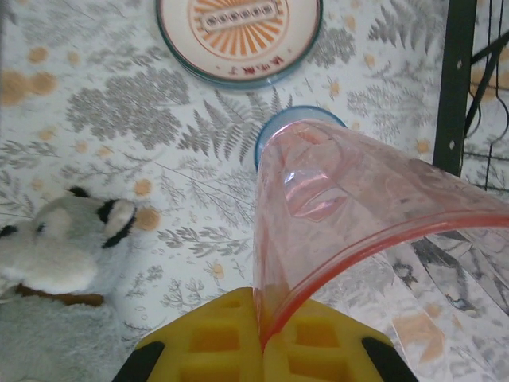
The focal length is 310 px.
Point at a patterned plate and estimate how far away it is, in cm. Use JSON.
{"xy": [237, 44], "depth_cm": 38.0}
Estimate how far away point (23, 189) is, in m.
0.377
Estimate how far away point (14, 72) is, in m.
0.391
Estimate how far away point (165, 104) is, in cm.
39.2
